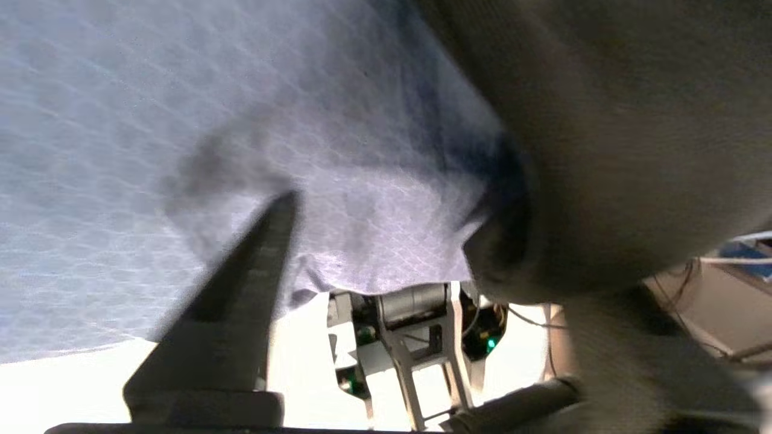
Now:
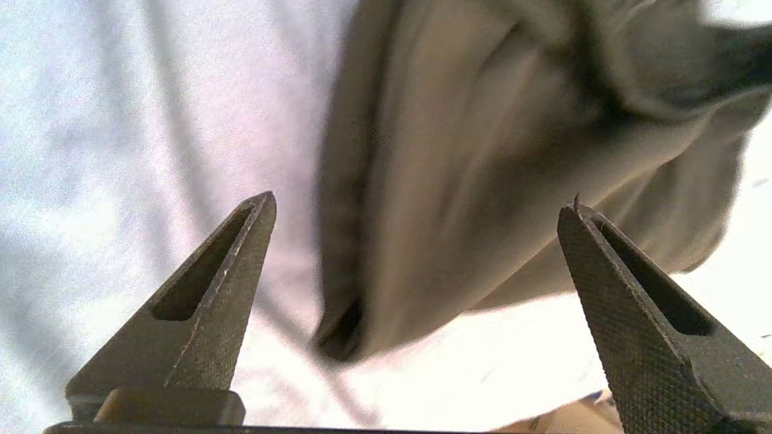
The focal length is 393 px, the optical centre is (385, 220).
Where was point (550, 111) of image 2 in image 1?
out of view
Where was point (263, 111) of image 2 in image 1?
out of view
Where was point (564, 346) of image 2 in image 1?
out of view
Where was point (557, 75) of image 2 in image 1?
out of view
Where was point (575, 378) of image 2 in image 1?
out of view
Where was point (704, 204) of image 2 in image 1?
out of view
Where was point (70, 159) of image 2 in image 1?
out of view
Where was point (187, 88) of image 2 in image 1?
out of view
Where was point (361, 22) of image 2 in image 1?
out of view
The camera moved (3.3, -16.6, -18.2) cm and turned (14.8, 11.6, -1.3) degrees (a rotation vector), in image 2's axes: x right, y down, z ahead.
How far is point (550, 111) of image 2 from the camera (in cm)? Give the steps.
Match in image 1: out of view, so can't triangulate
Depth ≈ 29.7 cm
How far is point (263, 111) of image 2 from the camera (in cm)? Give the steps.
Match in image 1: out of view, so can't triangulate
Depth ≈ 23.5 cm
